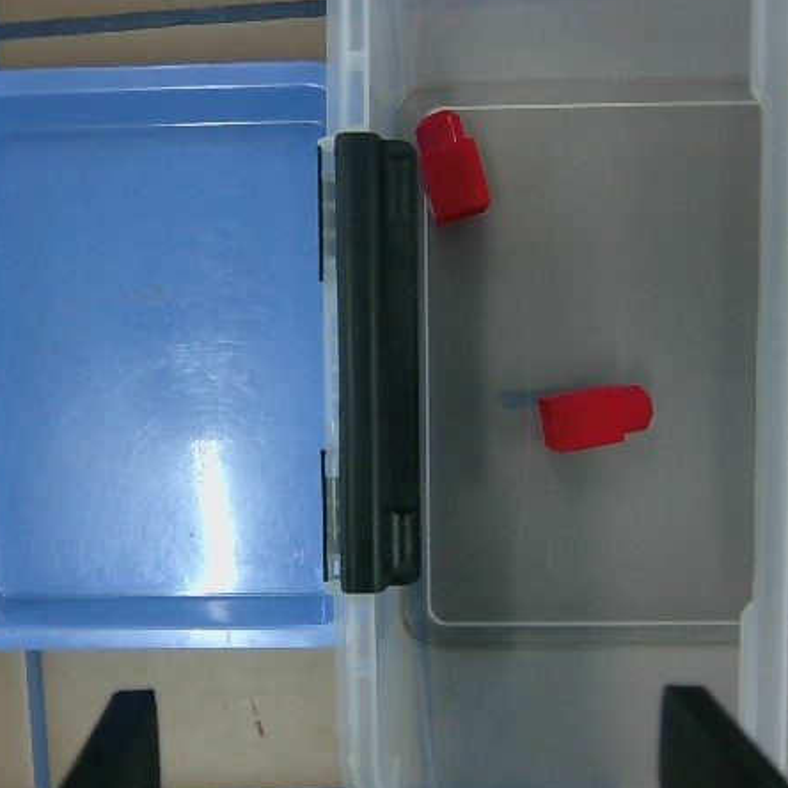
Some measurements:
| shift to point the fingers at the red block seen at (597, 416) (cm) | 12.5 to the right, then 1.7 up |
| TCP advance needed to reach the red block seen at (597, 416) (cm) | 30.0 |
